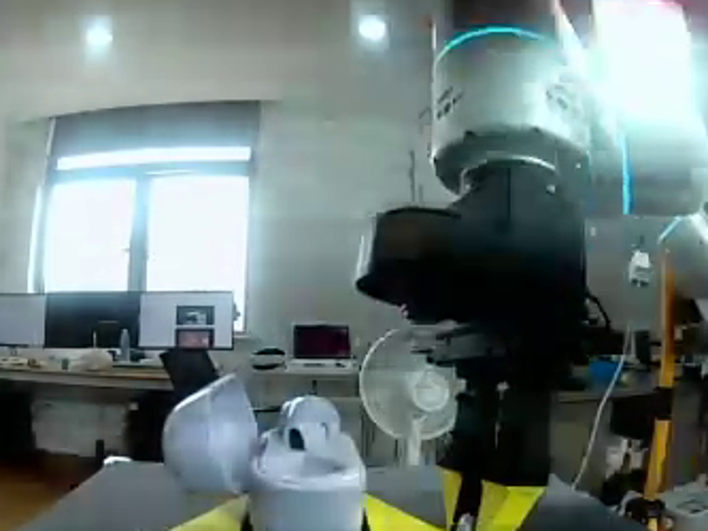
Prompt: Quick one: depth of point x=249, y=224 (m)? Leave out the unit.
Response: 2.782

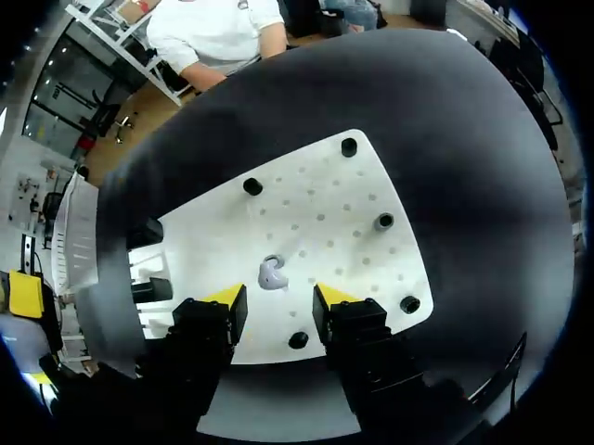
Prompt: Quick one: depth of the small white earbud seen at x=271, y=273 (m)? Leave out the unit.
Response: 0.109

